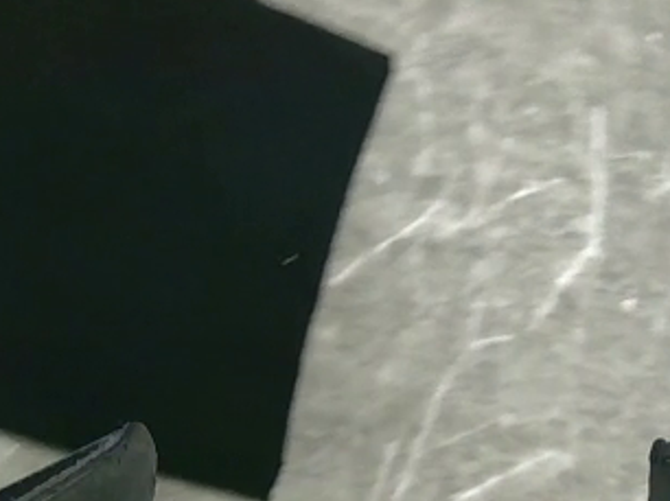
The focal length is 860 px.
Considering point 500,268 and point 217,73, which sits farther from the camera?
point 500,268

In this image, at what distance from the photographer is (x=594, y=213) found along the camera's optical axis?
0.517 m

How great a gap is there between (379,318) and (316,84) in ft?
0.402

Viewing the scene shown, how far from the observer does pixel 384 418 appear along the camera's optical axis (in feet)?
1.383

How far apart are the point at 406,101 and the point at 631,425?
0.228 metres

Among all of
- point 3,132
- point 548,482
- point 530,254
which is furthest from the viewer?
point 530,254

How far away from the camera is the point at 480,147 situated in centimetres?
49.3

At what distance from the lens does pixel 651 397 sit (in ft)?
1.634

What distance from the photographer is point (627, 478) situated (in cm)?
47.4

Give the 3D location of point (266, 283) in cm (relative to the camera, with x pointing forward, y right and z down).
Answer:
(40.8, -3.1, 1.6)

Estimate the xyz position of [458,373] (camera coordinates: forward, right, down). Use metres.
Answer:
(0.446, 0.066, 0.065)

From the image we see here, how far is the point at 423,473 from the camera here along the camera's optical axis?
16.60 inches

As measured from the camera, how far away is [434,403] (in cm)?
43.5

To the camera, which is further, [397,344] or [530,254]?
[530,254]

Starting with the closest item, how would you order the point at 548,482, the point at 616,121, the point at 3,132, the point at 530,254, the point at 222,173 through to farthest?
the point at 3,132
the point at 222,173
the point at 548,482
the point at 530,254
the point at 616,121

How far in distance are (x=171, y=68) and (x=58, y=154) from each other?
6.9cm

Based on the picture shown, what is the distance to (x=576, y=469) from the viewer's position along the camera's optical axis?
0.461m

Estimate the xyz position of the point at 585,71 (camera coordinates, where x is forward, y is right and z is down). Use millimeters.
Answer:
(546, 160, -114)

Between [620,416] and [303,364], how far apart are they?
20.1 centimetres

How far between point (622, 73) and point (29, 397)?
1.351 ft

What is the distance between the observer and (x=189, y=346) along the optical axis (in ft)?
1.272

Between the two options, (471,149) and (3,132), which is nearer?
(3,132)

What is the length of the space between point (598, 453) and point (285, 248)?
216 mm
